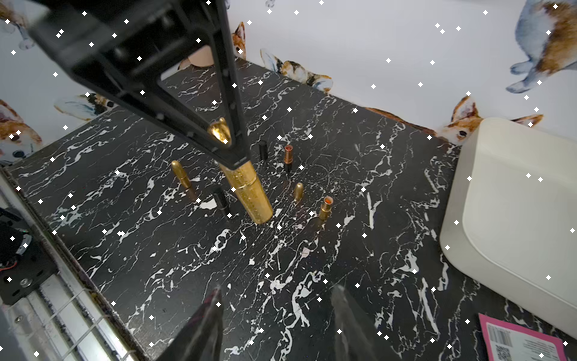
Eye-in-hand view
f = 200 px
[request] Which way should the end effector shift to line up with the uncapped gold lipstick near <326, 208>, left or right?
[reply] Right.
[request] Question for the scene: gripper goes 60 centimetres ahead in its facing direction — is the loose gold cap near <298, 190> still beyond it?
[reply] No.
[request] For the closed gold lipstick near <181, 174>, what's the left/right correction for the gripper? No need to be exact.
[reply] 21 centimetres to the left.
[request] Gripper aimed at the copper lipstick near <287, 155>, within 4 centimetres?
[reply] No.
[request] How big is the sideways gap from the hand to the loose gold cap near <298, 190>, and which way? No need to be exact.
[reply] 4 centimetres to the right.
